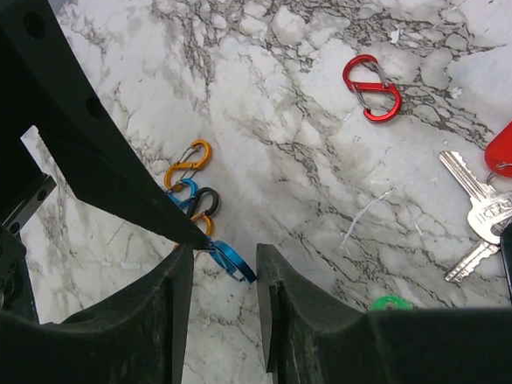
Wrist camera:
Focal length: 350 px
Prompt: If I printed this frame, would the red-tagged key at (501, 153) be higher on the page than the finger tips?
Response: Yes.

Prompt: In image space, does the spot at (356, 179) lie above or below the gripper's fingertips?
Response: The spot at (356, 179) appears above the gripper's fingertips in the photo.

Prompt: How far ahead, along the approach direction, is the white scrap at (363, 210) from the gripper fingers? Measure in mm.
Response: Counting only the direction the gripper points, the white scrap at (363, 210) is ahead of the jaw tips by 43 mm.

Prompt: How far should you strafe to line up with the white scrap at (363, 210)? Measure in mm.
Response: To line the gripper up with the white scrap at (363, 210), it needs to move 79 mm to the right.

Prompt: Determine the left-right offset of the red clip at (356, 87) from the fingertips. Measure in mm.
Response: The sideways correction needed to align the end effector with the red clip at (356, 87) is 81 mm to the right.

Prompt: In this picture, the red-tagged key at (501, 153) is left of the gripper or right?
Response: Relative to my fingers, the red-tagged key at (501, 153) is on my right.

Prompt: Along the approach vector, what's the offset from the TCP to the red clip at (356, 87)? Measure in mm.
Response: The approach-axis offset between the TCP and the red clip at (356, 87) is 111 mm.

